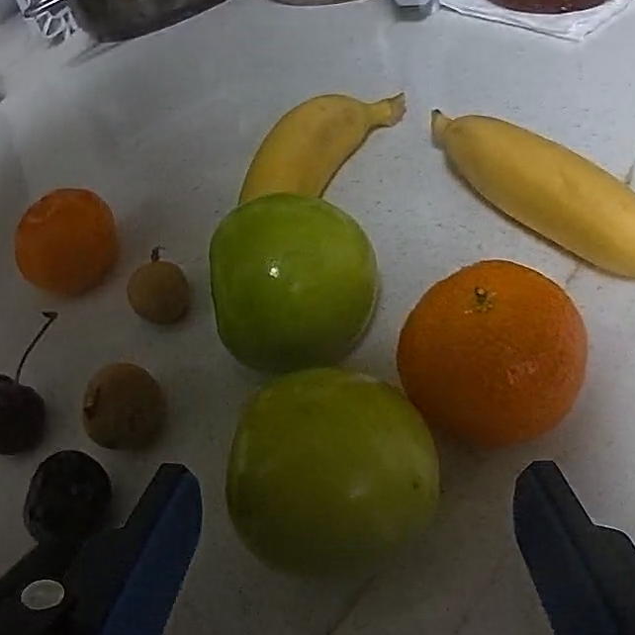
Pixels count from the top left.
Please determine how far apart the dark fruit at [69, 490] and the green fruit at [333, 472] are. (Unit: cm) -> About 9.1cm.
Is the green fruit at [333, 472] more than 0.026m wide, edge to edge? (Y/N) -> Y.
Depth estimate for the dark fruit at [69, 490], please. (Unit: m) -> About 0.156m.
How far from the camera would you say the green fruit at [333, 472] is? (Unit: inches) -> About 4.5in.
